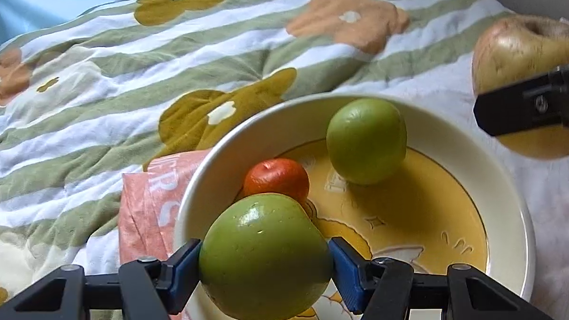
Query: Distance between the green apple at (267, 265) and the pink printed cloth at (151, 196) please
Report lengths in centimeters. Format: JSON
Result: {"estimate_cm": 14.2}
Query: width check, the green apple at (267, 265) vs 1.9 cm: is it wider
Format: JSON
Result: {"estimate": true}
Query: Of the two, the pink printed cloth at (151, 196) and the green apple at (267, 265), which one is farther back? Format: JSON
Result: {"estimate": "pink printed cloth"}
